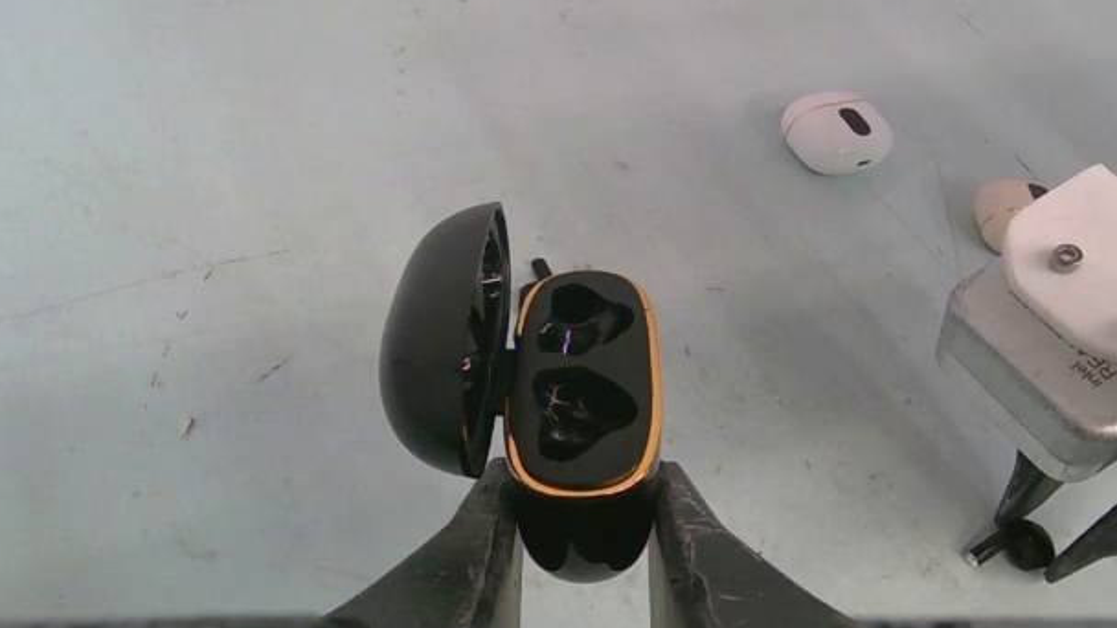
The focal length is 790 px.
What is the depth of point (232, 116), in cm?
32.1
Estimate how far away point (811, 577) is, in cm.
26.5
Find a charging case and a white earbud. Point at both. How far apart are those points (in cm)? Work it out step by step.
Charging case: at (572, 382), depth: about 11.8 cm
White earbud: at (838, 133), depth: about 37.5 cm
Difference in the image plane: about 16.6 cm
Depth difference = 37.5 - 11.8 = 25.7 cm
Total distance = sqrt(difference in the image plane^2 + depth difference^2) = sqrt(16.6^2 + 25.7^2) = 30.6 cm
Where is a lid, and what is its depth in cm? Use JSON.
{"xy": [449, 318], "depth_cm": 10.5}
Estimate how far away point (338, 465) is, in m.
0.25
